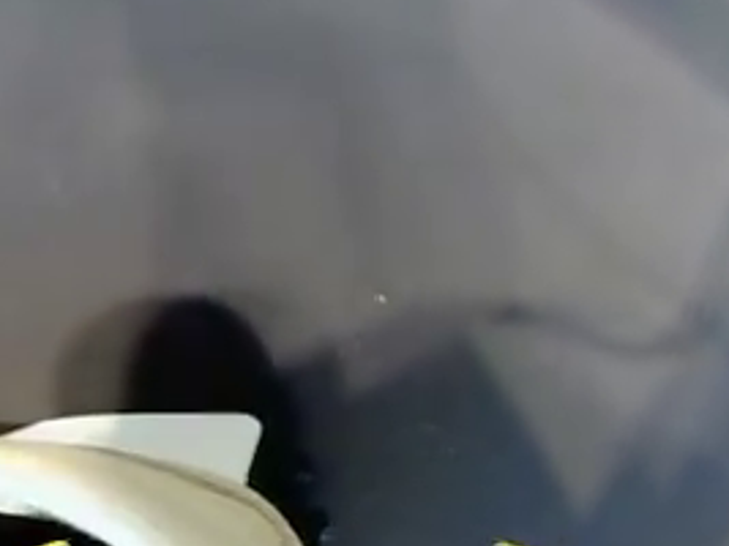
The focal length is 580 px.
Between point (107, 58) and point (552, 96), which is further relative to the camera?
point (552, 96)

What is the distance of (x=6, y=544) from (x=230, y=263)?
4.53 inches

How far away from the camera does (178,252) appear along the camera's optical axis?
0.184 metres

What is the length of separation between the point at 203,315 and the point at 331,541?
0.282 ft

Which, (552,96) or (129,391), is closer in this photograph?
(129,391)

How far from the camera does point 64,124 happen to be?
18.4 cm

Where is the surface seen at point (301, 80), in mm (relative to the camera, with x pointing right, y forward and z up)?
(-22, 208, 72)

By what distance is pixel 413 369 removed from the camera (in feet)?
0.635

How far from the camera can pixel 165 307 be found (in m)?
0.179

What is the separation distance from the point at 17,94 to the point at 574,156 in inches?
8.73

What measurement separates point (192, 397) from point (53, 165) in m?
0.096

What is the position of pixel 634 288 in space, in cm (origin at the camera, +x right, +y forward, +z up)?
(11.3, 22.3, -0.4)

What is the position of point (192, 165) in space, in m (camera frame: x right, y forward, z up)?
(-0.058, 0.191, 0.038)

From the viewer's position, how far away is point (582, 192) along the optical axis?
22.6 centimetres

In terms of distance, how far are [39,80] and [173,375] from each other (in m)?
0.124

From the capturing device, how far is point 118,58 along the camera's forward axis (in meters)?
0.194

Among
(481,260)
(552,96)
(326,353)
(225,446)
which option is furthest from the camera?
(552,96)

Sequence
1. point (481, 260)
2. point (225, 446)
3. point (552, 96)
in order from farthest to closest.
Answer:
point (552, 96), point (481, 260), point (225, 446)

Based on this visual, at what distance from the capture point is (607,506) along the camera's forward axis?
0.200 meters

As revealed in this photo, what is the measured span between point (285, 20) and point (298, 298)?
112 millimetres

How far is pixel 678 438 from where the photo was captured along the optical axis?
0.214m

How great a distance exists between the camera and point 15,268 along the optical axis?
0.557 ft

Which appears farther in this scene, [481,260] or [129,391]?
[481,260]
